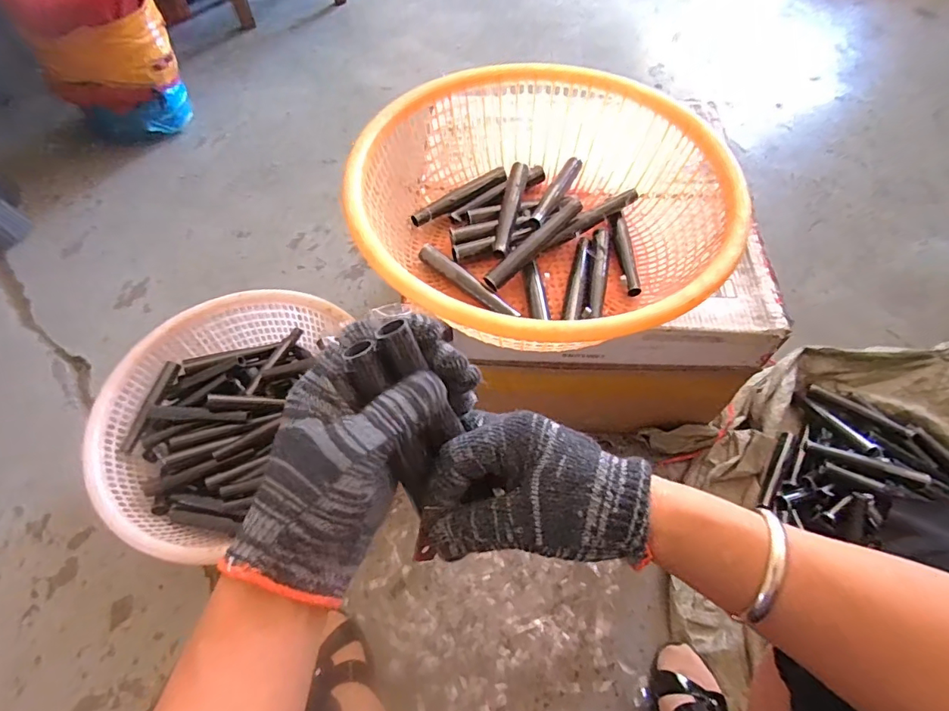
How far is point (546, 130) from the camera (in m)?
0.490
